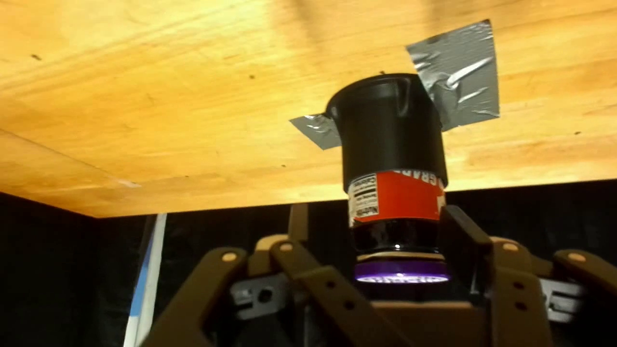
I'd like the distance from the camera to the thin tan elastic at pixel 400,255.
The camera is 22.8 centimeters from the thin tan elastic at pixel 400,255.
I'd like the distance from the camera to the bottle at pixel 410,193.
The camera is 24.0 centimeters from the bottle at pixel 410,193.
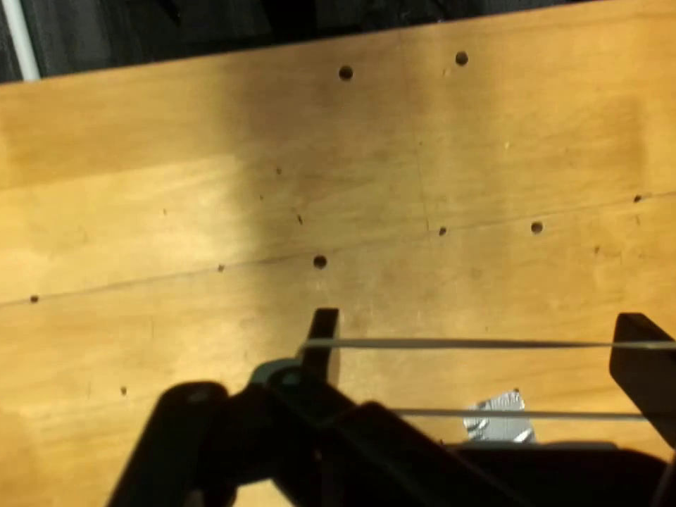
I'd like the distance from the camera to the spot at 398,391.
The camera is 38.5 centimeters from the spot at 398,391.
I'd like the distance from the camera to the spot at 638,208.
The camera is 36.1 centimeters from the spot at 638,208.
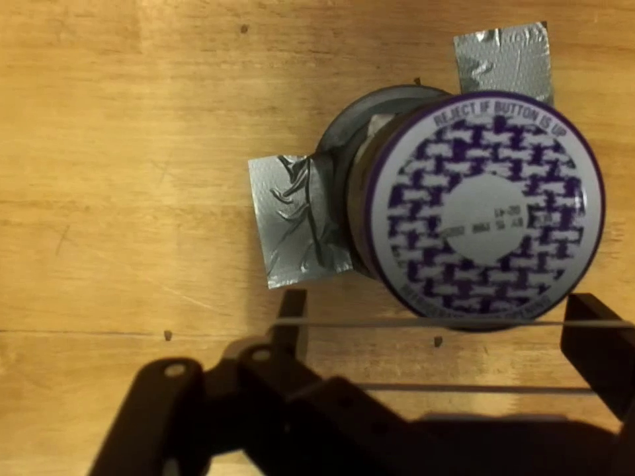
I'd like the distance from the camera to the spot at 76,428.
The camera is 29.7 centimeters from the spot at 76,428.
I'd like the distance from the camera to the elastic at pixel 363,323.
The camera is 27.0 centimeters from the elastic at pixel 363,323.
